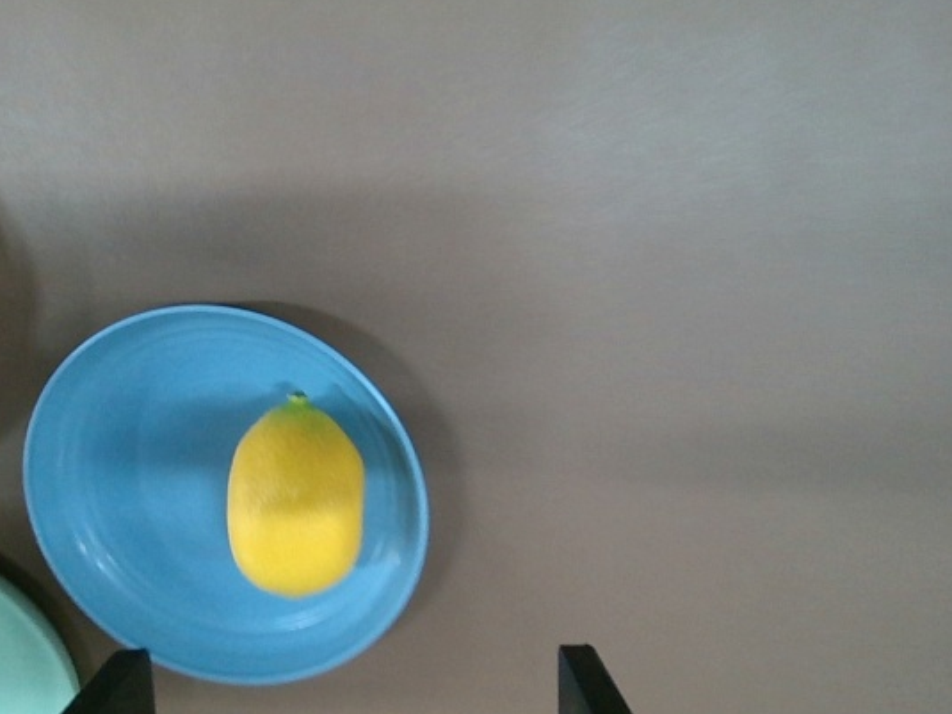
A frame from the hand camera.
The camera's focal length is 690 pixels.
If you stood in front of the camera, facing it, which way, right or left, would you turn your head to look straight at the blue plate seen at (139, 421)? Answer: Right
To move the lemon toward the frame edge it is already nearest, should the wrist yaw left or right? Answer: Right
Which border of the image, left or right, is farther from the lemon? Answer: Right
